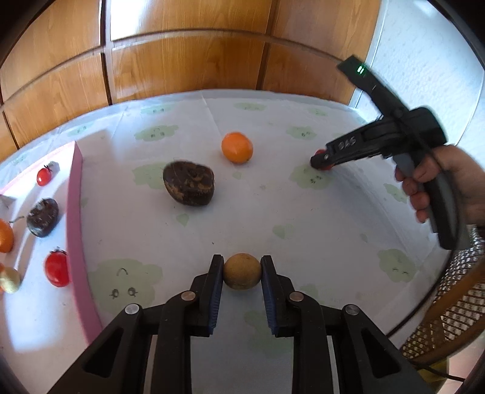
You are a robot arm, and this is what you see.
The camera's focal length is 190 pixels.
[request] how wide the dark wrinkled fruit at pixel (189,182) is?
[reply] 1.7 inches
